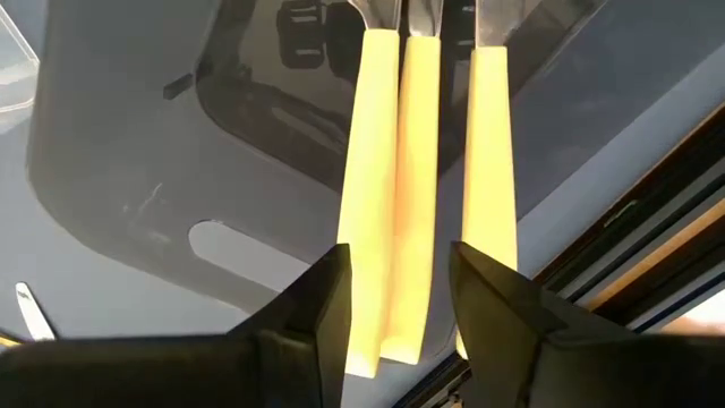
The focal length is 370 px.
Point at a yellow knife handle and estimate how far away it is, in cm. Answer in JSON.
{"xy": [416, 173], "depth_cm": 10.9}
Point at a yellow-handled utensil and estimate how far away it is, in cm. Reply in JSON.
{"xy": [489, 196], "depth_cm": 11.1}
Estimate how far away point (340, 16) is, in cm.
14.2
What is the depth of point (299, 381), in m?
0.054
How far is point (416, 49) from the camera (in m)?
0.105
